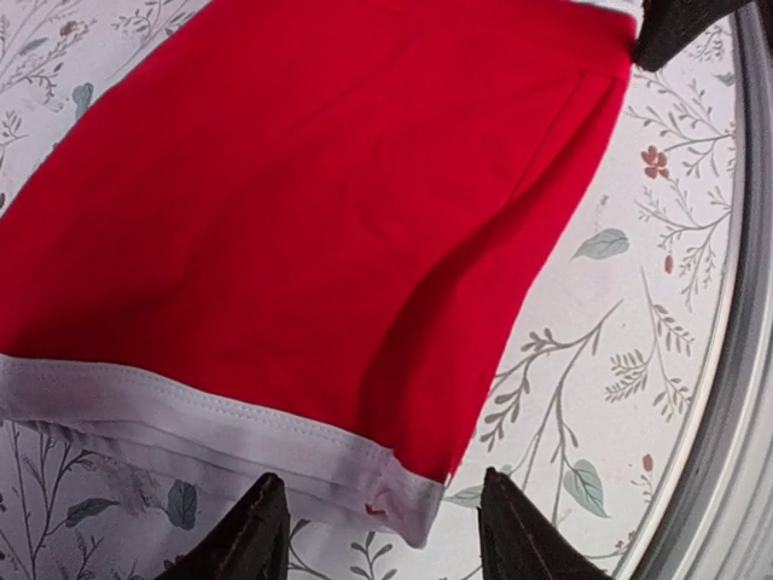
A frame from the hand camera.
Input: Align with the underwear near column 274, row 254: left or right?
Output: left
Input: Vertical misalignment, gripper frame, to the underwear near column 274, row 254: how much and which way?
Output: up: 39 millimetres
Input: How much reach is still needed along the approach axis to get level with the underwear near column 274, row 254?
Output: 61 millimetres
